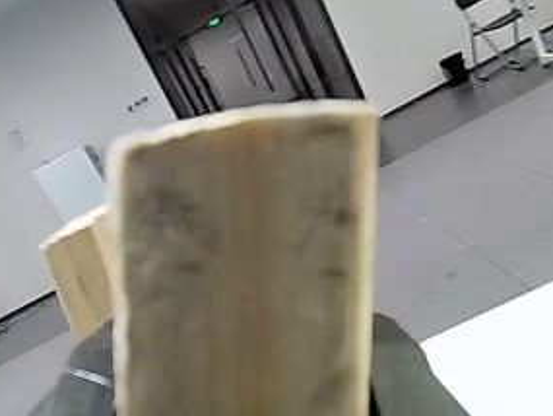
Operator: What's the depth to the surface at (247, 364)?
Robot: 5.8 centimeters from the camera.
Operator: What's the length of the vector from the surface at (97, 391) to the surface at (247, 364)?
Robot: I get 2.0 centimeters.
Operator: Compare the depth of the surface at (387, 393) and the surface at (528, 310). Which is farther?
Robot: The surface at (528, 310) is farther.
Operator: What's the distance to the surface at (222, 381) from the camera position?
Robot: That's 5.8 centimeters.
